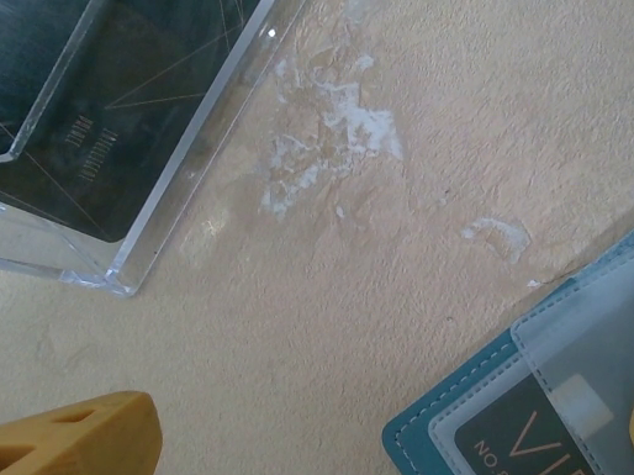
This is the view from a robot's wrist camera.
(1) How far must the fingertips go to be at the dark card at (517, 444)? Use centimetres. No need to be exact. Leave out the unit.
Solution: 3
